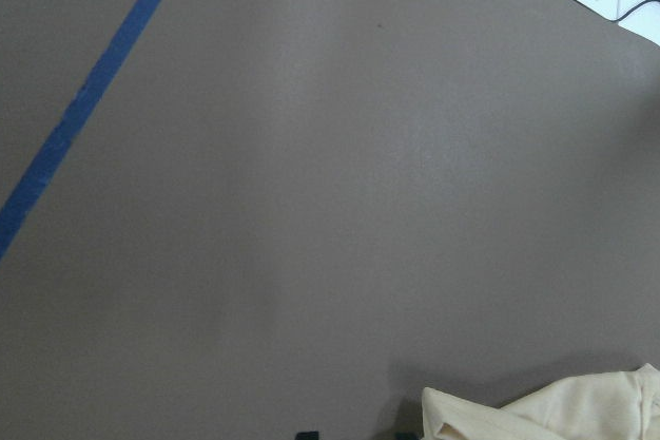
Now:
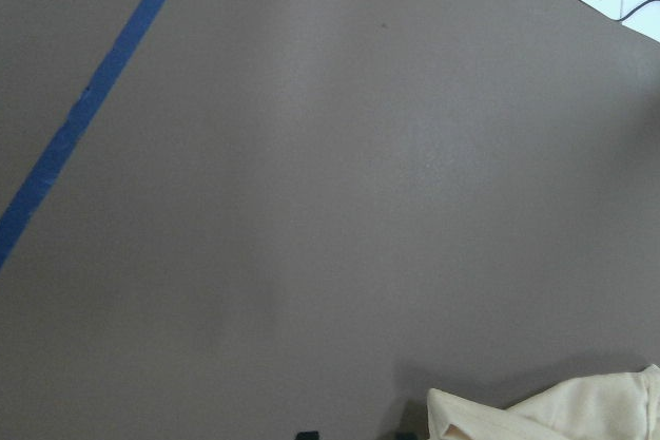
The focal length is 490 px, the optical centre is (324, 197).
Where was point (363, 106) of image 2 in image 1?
[359, 105]
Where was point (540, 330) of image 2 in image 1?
[534, 330]
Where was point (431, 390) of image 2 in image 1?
[426, 389]
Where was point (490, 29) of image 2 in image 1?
[486, 29]
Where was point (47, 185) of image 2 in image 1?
[43, 184]
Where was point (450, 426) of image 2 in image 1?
[444, 425]
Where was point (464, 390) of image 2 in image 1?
[459, 389]
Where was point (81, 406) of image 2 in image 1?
[76, 405]
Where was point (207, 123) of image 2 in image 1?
[203, 123]
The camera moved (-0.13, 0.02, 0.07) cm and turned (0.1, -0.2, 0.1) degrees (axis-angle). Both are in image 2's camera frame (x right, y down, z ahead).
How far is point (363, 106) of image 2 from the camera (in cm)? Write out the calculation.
In image 1: (359, 105)
Lens distortion: small
Without the rotation = (359, 105) rotated by (-0.1, 0.2, -0.1) degrees = (361, 106)
Parallax in x = 361 − 363 = -2 px, too small to triangulate
Estimated depth ≈ 27.7 cm
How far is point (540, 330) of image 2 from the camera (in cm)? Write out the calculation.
In image 1: (534, 330)
Lens distortion: small
Without the rotation = (534, 330) rotated by (-0.1, 0.2, -0.1) degrees = (536, 331)
Parallax in x = 536 − 540 = -4 px, too small to triangulate
Estimated depth ≈ 27.4 cm
